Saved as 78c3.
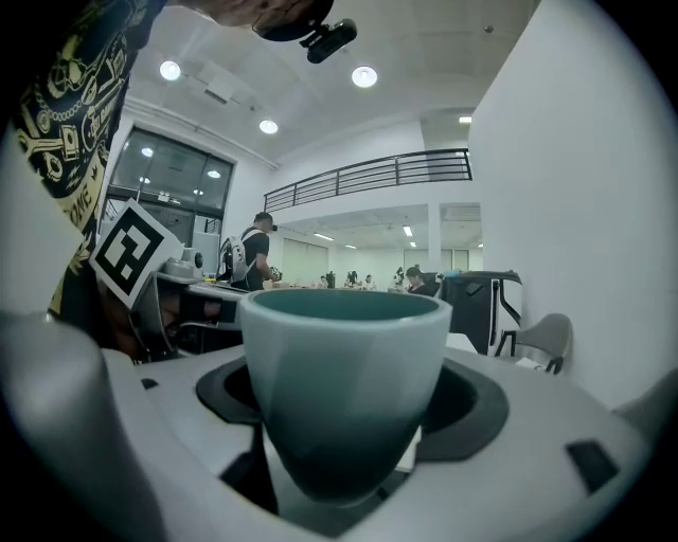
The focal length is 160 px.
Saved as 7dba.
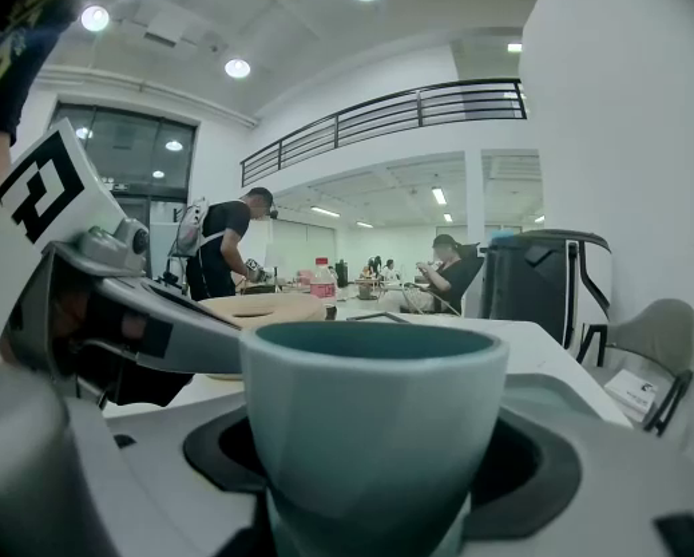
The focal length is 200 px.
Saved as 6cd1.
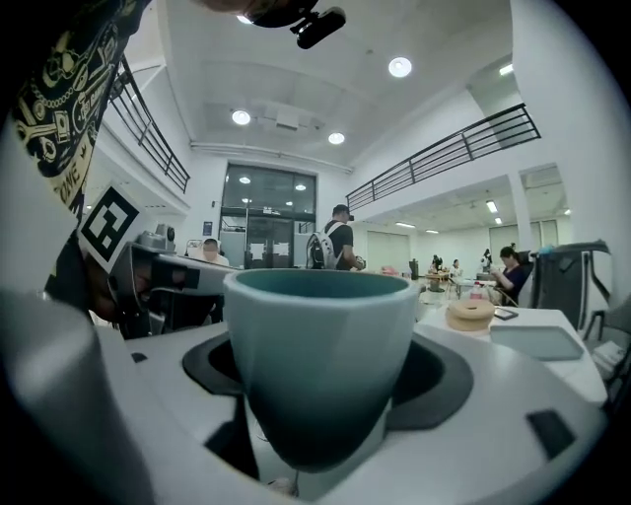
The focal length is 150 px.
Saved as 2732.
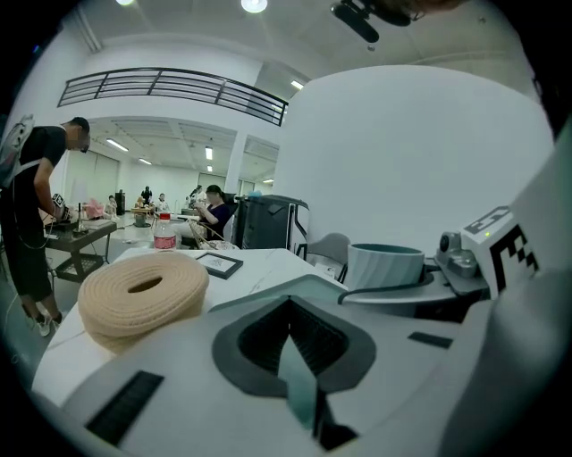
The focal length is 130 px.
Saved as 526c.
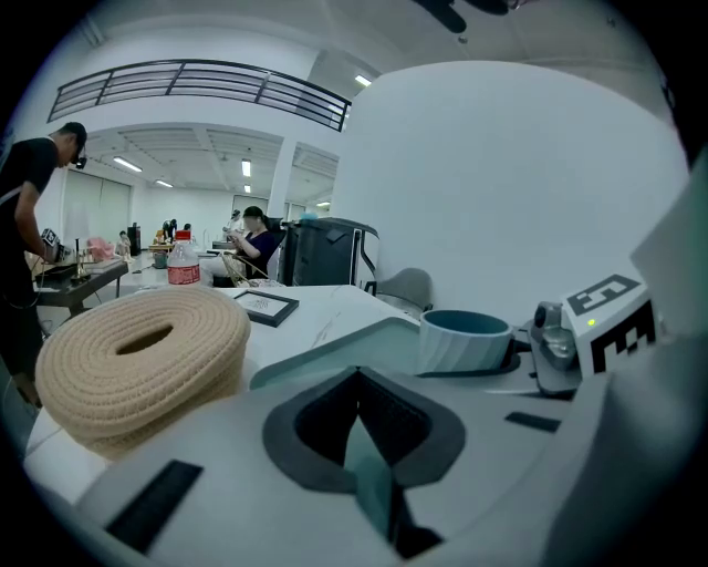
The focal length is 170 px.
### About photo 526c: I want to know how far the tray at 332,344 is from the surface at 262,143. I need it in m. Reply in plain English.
It's about 3.61 metres.

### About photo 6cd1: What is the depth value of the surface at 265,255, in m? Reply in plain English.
Maybe 5.01 metres.

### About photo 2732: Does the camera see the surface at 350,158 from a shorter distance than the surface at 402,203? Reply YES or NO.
NO.

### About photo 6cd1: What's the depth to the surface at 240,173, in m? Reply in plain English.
It's about 4.75 metres away.

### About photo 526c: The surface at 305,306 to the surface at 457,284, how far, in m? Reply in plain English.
I get 1.09 metres.

